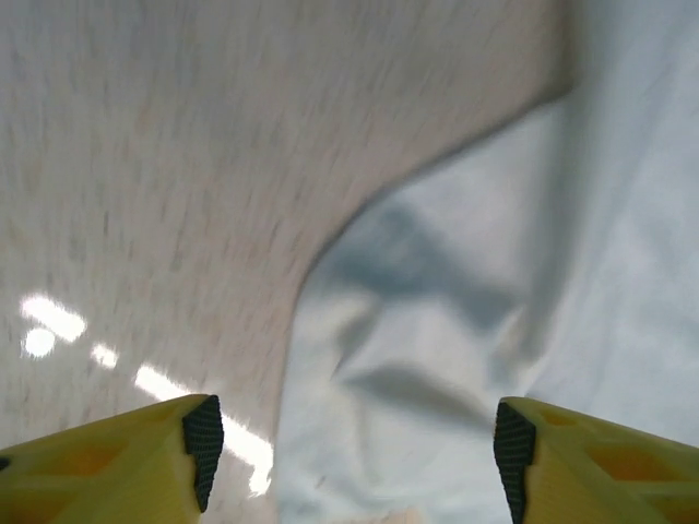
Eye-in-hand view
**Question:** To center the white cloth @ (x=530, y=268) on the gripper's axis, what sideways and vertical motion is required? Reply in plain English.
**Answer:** In the gripper's frame, pointing the fingers straight at the white cloth @ (x=530, y=268) calls for a shift of 0.083 m to the right and 0.022 m down.

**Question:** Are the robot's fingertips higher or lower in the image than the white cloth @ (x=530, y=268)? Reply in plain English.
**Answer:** The robot's fingertips are lower in the image.

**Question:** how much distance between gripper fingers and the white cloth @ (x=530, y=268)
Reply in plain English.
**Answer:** The white cloth @ (x=530, y=268) is located 0.142 m from the end effector's fingertips.

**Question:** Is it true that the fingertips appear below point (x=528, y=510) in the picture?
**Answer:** No.

